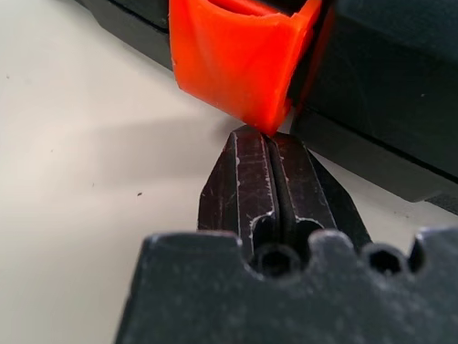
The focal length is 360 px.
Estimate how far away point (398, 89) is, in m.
0.064
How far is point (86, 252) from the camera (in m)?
0.097
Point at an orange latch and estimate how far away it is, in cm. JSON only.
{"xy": [236, 48], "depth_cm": 6.8}
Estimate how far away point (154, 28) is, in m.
0.093
